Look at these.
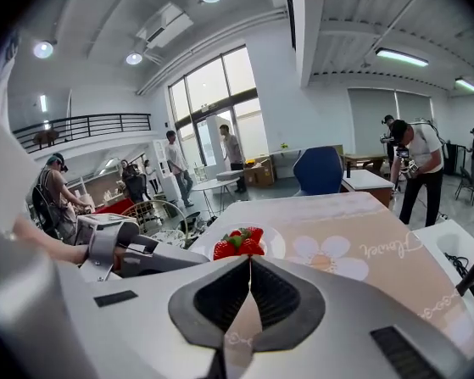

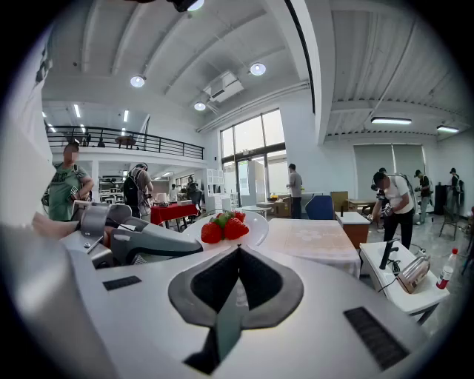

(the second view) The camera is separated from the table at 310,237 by 0.6 m.
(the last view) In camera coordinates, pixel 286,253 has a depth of 0.5 m.
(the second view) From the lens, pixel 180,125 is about 5.2 m away.
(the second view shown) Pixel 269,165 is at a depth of 4.6 m.
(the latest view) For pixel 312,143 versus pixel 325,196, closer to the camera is pixel 325,196.
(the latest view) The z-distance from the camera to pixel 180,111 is 5.0 m.
